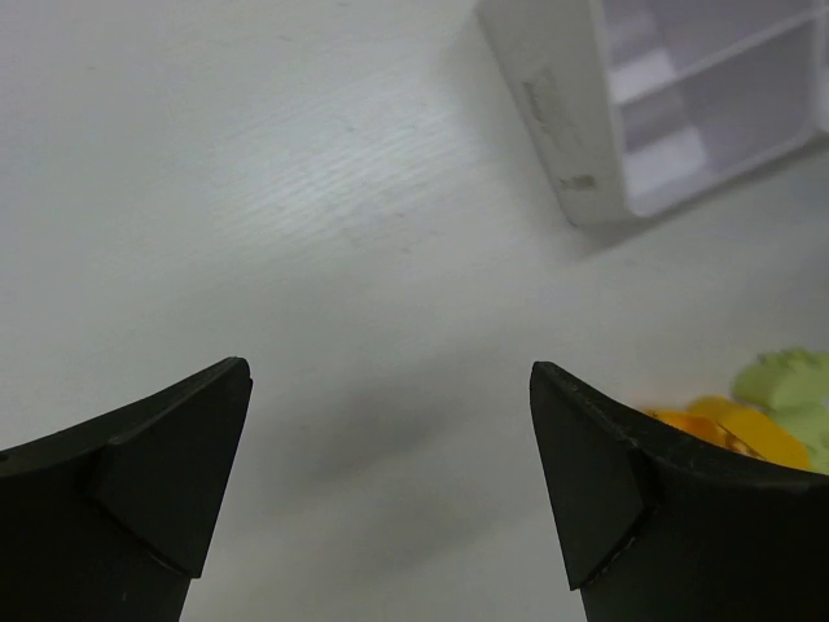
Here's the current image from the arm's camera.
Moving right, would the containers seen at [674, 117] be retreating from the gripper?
yes
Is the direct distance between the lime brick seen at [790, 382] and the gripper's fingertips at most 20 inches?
yes
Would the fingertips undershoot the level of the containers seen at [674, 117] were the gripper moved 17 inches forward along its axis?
no
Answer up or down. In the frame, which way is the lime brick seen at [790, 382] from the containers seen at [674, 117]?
down
